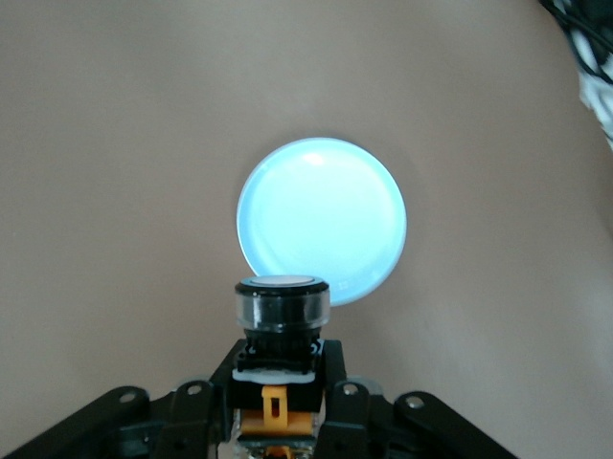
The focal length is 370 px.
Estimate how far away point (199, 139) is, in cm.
41.5
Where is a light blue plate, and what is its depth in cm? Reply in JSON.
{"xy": [322, 214], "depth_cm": 42.2}
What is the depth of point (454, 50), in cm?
39.6
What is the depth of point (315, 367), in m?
0.128
